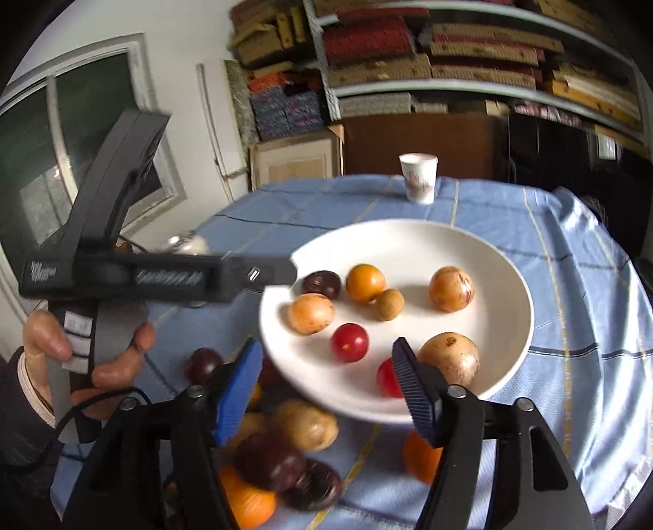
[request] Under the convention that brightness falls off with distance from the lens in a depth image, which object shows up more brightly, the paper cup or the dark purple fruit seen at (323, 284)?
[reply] The dark purple fruit.
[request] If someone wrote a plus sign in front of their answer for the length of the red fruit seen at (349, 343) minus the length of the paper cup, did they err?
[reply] Yes.
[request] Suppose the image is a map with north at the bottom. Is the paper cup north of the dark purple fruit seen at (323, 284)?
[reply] No.
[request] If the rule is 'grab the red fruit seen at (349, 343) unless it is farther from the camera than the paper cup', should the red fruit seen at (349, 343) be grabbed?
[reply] Yes.
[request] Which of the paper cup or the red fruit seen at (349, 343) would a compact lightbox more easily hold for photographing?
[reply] The red fruit.
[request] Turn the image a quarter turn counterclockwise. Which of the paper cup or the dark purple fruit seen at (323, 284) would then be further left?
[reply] The paper cup.
